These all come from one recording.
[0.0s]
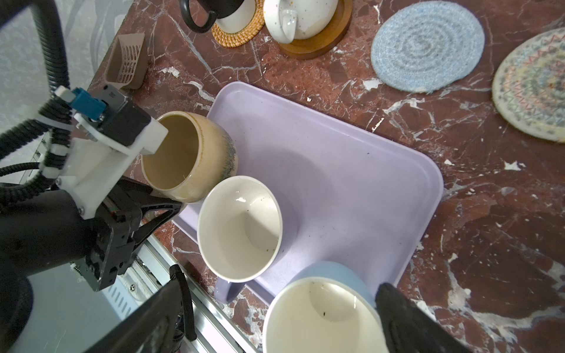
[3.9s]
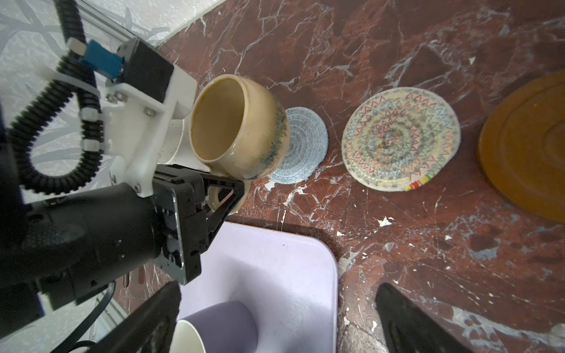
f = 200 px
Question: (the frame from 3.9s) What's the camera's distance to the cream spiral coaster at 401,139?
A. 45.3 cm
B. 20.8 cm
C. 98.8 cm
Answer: B

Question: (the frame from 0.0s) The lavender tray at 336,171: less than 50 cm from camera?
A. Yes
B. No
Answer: A

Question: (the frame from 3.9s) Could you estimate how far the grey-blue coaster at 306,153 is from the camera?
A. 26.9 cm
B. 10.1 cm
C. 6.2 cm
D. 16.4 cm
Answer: A

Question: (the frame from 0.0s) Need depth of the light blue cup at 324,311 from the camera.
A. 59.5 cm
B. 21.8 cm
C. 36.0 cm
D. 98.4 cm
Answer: B

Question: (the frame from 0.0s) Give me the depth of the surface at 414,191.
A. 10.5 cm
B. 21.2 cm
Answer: B

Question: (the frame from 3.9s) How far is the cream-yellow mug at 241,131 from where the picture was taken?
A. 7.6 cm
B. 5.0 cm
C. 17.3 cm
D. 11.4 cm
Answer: C

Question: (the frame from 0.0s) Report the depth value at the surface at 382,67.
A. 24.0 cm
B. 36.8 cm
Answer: A

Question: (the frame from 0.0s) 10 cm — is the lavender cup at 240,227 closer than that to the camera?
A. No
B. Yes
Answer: A

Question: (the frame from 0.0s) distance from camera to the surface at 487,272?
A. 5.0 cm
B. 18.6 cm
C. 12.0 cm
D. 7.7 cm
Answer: B

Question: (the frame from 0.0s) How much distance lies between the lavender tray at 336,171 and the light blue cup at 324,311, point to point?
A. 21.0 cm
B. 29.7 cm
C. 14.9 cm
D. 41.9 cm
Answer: C

